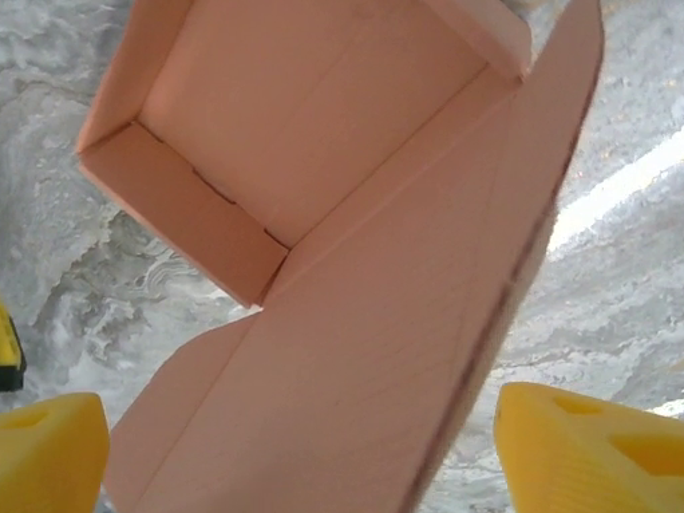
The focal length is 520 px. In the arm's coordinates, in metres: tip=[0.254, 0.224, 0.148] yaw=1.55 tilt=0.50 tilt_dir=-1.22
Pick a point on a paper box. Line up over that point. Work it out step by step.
Paper box: pixel (307, 67)
Spot straight below the gripper: (447, 147)
Gap right in the image ≈ -0.061 m
Gap up in the image ≈ 0.012 m
Image right, in the arm's axes = (cos(yaw), sin(yaw)) = (cos(1.55), sin(1.55)) = (0.021, 1.000)
Image up, in the arm's axes = (-sin(yaw), cos(yaw)) = (-1.000, 0.021)
Move = gap right * image right + gap up * image up = -0.061 * (0.021, 1.000) + 0.012 * (-1.000, 0.021) = (-0.013, -0.061) m
New position = tip + move = (0.254, 0.224) + (-0.013, -0.061) = (0.241, 0.163) m
Distance to move = sqrt((-0.013)^2 + (-0.061)^2) = 0.062 m
Already lined up (within 0.02 m)? 0.062 >= 0.02, so no
